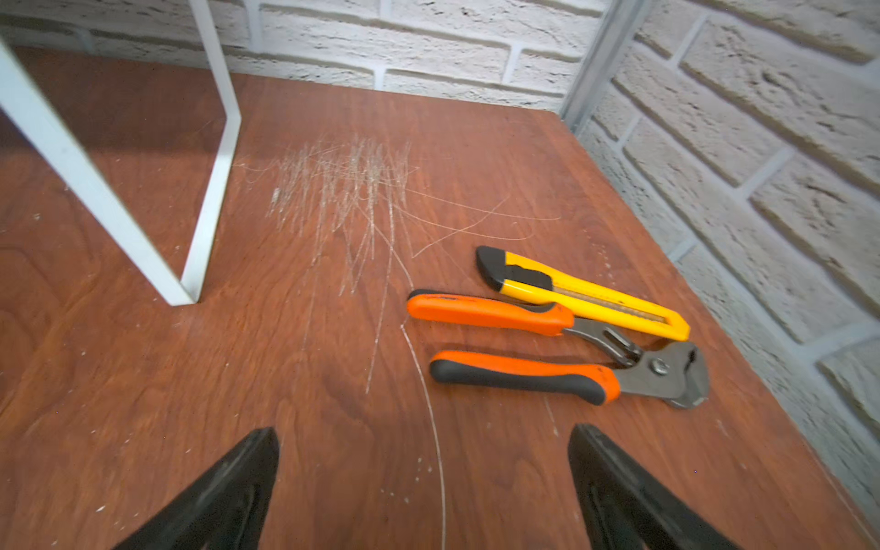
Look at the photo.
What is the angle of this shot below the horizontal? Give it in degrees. 48
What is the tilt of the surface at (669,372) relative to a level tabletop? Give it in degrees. 12
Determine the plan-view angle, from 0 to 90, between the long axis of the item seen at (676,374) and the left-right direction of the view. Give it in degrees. 1
